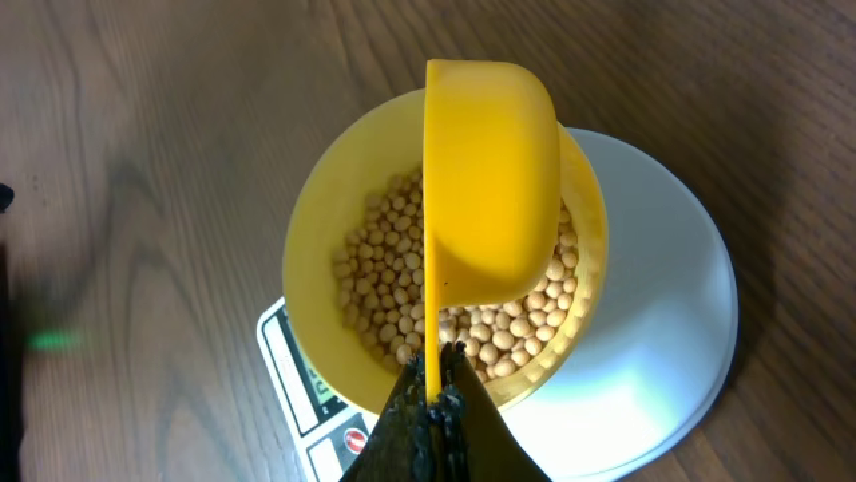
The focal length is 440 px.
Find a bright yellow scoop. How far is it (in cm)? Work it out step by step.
Pixel: (488, 176)
Edge pixels: (425, 229), (557, 229)
Apparent span = 557 - 425 = 132 px
True span ≈ 3.2 cm
Depth = focal length * true span / apparent span = 440 * 3.2 / 132 = 10.7 cm
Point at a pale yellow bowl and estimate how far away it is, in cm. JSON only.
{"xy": [310, 255], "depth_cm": 18.1}
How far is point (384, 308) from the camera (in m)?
0.186
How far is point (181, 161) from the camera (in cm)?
34.2
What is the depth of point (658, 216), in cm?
16.2
